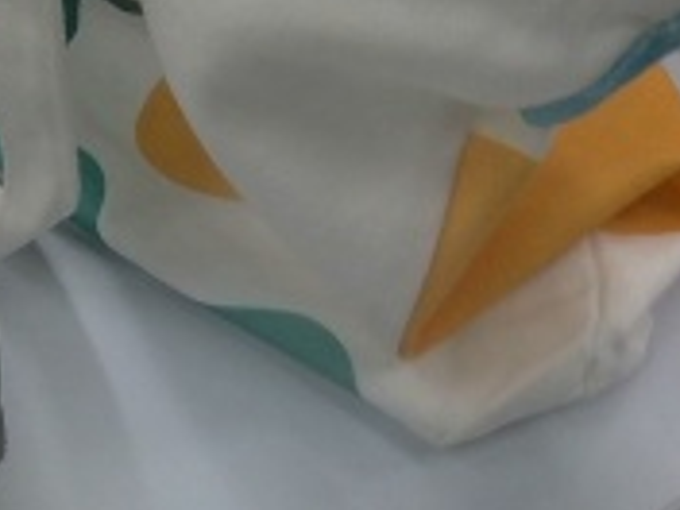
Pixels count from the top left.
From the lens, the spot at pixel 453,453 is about 22.7 centimetres away.
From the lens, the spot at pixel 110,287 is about 26.1 centimetres away.
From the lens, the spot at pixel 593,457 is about 22.6 centimetres away.
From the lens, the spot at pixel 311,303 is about 23.3 centimetres away.
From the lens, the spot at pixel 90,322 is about 25.4 centimetres away.
